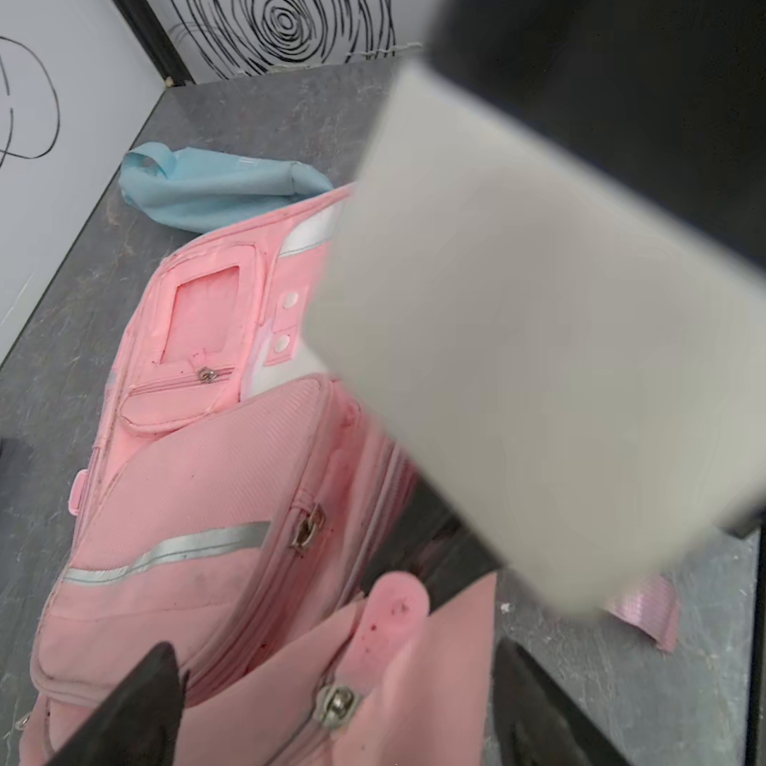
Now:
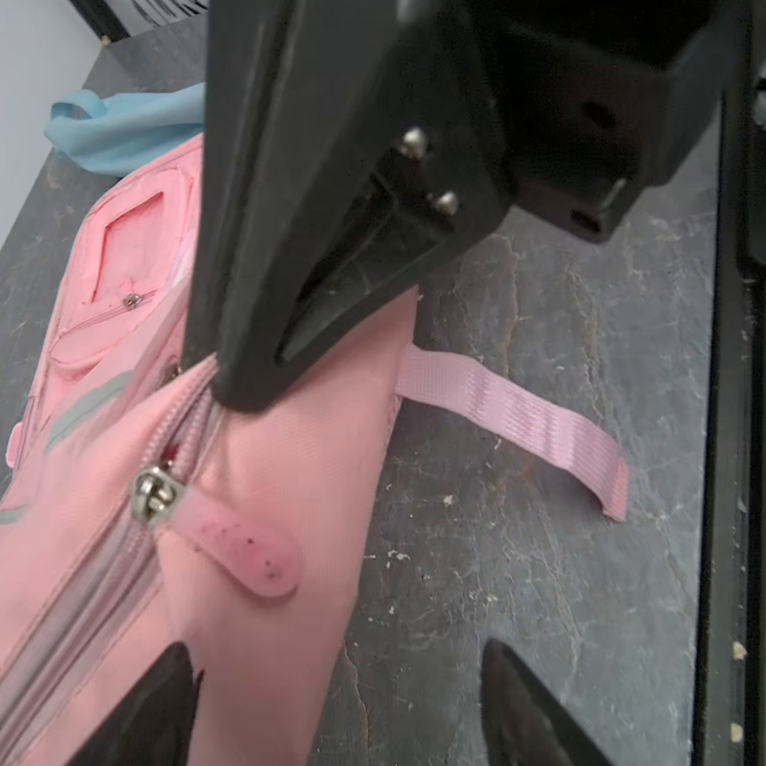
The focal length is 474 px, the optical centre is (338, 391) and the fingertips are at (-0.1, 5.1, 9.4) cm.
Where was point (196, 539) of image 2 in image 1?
[363, 739]
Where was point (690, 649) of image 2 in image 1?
out of view
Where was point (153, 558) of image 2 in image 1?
[323, 745]
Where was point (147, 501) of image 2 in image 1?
[336, 715]
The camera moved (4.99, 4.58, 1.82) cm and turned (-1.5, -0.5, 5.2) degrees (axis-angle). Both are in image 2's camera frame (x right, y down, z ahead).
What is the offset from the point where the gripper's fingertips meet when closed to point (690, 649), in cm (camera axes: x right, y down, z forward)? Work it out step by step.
Match in image 1: out of view, so can't triangulate
Depth ~ 20.1 cm
Right of the camera ~ 15.0 cm
Down from the camera ~ 10.2 cm
From the fingertips = (right, down, depth) - fingertips = (15.0, 10.2, 20.1) - (-0.1, 5.1, 9.4) = (15.1, 5.1, 10.7) cm
Between the fingers? no
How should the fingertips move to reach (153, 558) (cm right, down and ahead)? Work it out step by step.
Match in image 1: (323, 745)
Lens distortion: small
Without the rotation = (323, 745) rotated by (1.5, 0.5, -5.2) degrees = (358, 726)
Disparity in x = 358 - 153 = 205 px
Pixels from centre = 358 - 338 = 20 px
Depth = (focal length * move right - pixels from centre * move ahead) / disparity = (474 * 4.99 - 20 * 1.82) / 205 = (2365.26 - 36.4) / 205 = 2328.86 / 205 = 11.4 cm
Right of the camera ~ -4.5 cm
Down from the camera ~ 3.7 cm
From the fingertips = (right, down, depth) - fingertips = (-4.5, 3.7, 11.4) - (-0.1, 5.1, 9.4) = (-4.4, -1.4, 2.0) cm
Between the fingers? no
